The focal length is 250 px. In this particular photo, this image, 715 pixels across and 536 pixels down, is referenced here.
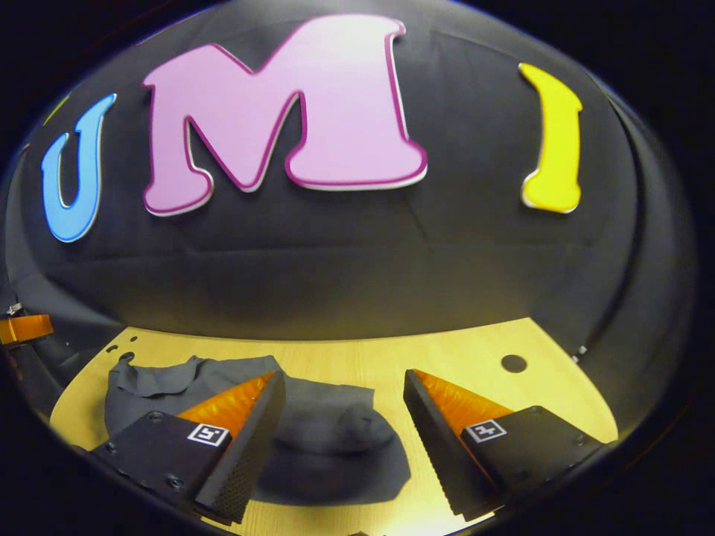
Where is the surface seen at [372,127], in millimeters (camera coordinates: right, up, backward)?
(19, 165, -208)

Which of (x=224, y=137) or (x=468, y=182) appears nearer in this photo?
(x=224, y=137)

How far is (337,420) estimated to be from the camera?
0.823ft

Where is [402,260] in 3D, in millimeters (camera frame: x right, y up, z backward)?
(61, 12, -320)

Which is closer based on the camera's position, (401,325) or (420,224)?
(420,224)

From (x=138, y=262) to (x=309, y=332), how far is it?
344mm

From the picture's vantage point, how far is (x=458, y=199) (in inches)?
10.58

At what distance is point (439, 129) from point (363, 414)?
403 mm

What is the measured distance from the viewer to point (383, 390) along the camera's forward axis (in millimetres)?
328

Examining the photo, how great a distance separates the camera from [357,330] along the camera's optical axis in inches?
16.53

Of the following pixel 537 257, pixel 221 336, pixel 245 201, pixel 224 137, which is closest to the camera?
pixel 224 137

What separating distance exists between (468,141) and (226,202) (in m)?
0.297

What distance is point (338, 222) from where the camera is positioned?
276 mm

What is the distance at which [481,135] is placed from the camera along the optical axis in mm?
216

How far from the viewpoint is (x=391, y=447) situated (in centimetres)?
21.1

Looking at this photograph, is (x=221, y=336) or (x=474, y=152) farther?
(x=221, y=336)

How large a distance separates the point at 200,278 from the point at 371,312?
0.924 ft

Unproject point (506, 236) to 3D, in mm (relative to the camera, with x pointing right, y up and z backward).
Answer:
(225, 55, -307)

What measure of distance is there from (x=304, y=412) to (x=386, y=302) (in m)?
0.228

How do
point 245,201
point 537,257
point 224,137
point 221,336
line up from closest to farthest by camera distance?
1. point 224,137
2. point 245,201
3. point 537,257
4. point 221,336

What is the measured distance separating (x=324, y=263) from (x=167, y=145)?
278 mm

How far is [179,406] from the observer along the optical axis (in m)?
0.235

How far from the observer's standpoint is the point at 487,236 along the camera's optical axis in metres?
0.305
